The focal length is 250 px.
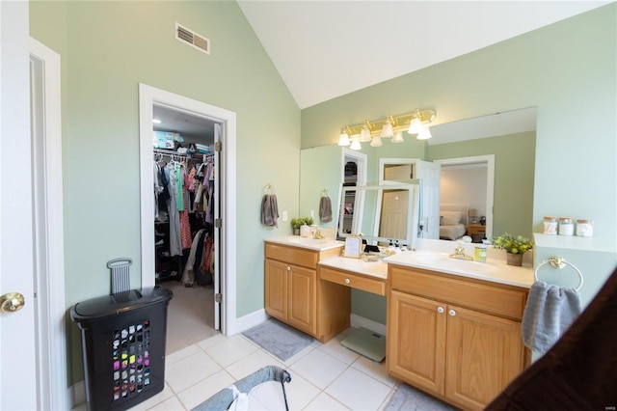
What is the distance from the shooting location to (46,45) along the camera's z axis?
55.8 inches

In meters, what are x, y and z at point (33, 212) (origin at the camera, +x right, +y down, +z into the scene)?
(-1.59, 0.04, 1.42)

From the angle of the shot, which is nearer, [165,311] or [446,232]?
[165,311]

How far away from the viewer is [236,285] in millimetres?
2547

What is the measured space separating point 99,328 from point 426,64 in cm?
305

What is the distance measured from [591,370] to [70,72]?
8.11ft

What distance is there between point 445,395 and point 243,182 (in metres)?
2.36

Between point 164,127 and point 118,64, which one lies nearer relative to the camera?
point 118,64

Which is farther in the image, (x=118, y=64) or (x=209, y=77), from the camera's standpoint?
(x=209, y=77)

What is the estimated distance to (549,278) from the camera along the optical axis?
1242 mm

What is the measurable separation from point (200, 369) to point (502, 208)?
2.68m

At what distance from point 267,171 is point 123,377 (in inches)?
80.9

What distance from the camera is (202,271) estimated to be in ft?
12.7

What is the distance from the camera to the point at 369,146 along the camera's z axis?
257 cm

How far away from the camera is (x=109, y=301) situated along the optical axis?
5.33 feet

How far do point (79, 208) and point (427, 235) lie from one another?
2.66 metres

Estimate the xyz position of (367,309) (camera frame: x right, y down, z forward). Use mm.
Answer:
(624, 1091, 2598)

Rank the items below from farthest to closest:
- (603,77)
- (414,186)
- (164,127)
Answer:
(164,127) → (414,186) → (603,77)

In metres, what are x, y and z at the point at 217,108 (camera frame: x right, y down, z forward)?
(-0.86, -0.92, 2.34)

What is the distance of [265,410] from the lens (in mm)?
1621

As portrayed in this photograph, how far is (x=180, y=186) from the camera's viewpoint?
12.3 ft

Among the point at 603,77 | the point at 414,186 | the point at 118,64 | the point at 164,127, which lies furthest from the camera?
the point at 164,127

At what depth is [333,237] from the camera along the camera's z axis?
2.87 metres
